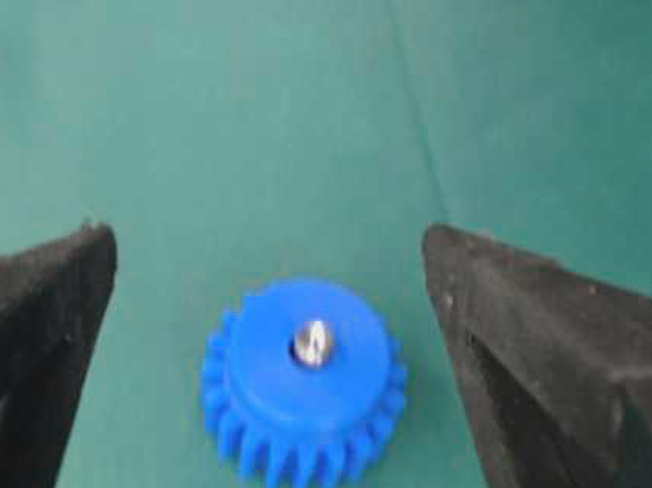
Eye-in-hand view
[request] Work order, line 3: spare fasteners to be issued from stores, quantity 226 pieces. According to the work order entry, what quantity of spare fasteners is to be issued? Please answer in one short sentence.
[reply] The quantity to be issued is 226 pieces.
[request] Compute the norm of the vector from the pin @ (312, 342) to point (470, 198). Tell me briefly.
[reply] Best guess: 12.0 cm.
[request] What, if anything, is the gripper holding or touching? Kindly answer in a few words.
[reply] Nothing; its jaws are open.
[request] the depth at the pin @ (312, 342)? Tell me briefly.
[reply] Roughly 30.1 cm.
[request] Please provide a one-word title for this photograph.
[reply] Gear
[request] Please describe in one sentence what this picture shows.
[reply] A blue toothed gear with a shiny metal piece at its centre rests on a green surface between two dark gripper jaws.
